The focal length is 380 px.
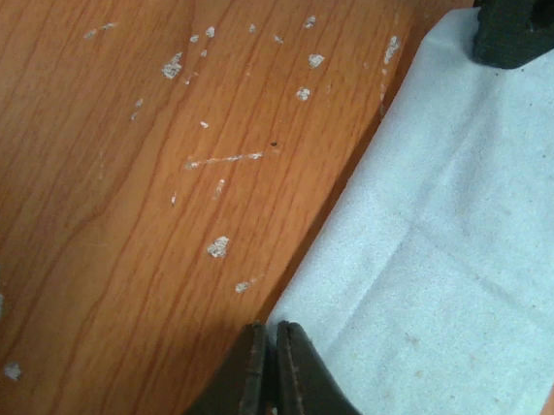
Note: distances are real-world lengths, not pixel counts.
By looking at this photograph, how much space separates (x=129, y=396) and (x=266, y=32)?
0.11m

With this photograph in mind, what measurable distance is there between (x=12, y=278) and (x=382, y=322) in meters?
0.10

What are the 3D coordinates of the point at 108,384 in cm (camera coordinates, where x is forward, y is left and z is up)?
(9.3, 4.2, -4.5)

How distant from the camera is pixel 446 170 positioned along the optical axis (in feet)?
0.36

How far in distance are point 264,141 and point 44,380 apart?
8.5cm

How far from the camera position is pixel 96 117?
0.11m

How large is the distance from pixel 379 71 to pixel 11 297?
123 millimetres

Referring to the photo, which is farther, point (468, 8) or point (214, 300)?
point (468, 8)

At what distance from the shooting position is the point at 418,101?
11.4cm

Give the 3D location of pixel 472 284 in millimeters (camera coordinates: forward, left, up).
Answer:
(104, -53, -21)

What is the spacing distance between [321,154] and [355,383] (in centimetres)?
6.2

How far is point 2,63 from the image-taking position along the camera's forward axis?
0.11 m

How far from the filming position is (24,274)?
97 mm

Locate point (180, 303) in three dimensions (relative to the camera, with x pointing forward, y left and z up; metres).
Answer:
(0.099, 0.025, -0.025)

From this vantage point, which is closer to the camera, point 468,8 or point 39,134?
point 39,134

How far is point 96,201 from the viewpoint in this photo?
0.10m

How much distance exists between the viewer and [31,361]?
0.304 ft

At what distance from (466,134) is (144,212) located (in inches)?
3.76

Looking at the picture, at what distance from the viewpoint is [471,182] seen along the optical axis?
110 millimetres

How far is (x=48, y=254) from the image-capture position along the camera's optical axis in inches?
3.88
